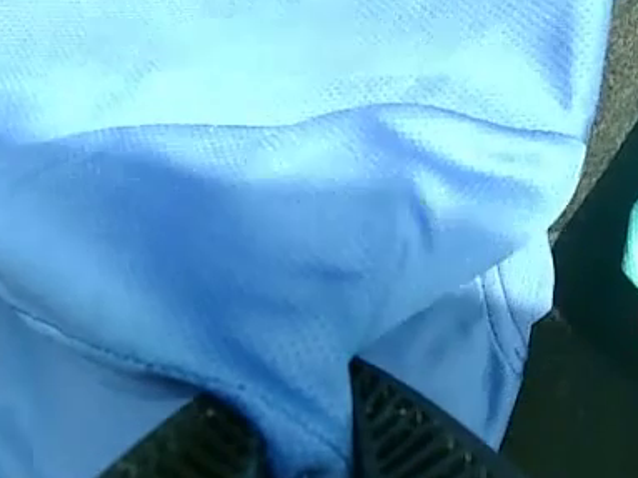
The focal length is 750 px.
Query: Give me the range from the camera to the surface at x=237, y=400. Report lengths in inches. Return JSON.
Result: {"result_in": 4.9}
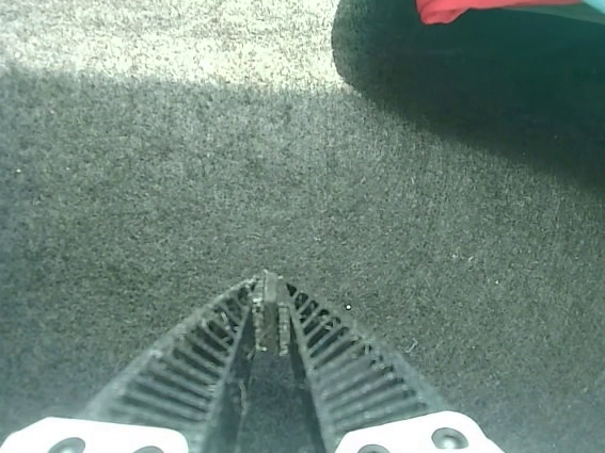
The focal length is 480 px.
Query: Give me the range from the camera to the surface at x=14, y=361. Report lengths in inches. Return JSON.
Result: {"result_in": 5.3}
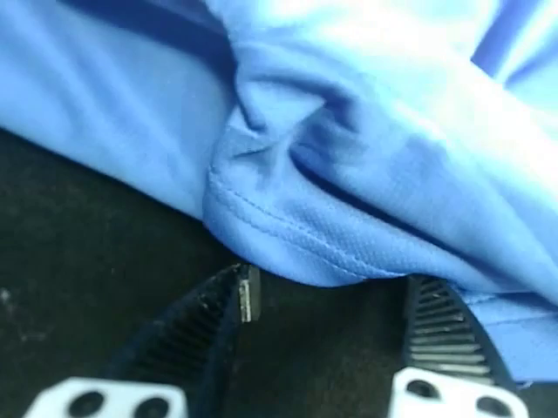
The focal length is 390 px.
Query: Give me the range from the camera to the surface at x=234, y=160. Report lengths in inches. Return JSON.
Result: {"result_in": 4.5}
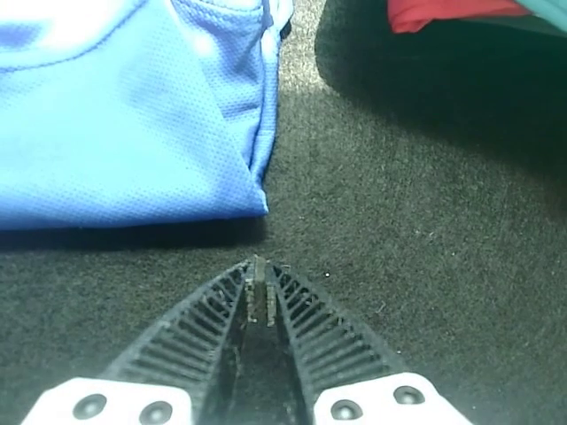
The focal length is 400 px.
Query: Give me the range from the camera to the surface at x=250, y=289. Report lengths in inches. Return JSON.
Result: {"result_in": 4.6}
